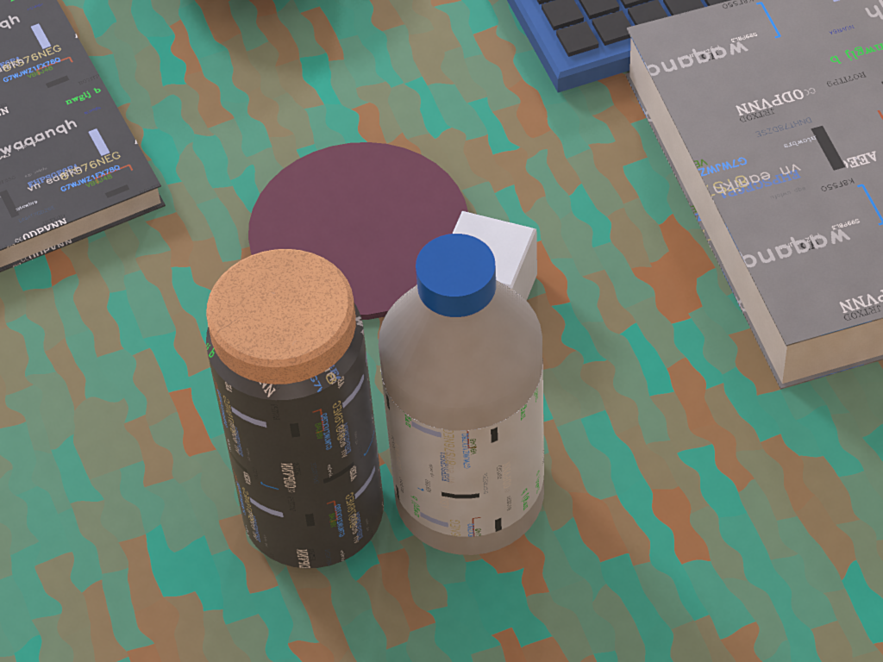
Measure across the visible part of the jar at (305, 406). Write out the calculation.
Actual size ≈ 5.9 cm
Edges: (222, 423), (370, 393)
Size in pixels = sqrt((370 - 222)^2 + (423 - 393)^2) = 151 px
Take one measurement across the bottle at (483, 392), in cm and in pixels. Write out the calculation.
Actual size ≈ 6.3 cm
Edges: (383, 396), (542, 391)
Size in pixels = sqrt((542 - 383)^2 + (396 - 391)^2) = 159 px
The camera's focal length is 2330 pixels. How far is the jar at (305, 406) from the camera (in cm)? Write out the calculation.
Distance from the camera = focal length * actual size / size in pixels = 2330 * 5.9 / 151 = 91.0 cm
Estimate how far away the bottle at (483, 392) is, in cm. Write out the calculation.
Distance from the camera = focal length * actual size / size in pixels = 2330 * 6.3 / 159 = 92.3 cm
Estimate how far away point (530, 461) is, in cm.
94.9
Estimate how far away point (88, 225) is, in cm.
108.9
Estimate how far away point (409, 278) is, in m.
1.064
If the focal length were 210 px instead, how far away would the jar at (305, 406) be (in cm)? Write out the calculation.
Distance from the camera = focal length * actual size / size in pixels = 210 * 5.9 / 151 = 8.2 cm
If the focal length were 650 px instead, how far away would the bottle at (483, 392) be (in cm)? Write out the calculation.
Distance from the camera = focal length * actual size / size in pixels = 650 * 6.3 / 159 = 25.8 cm
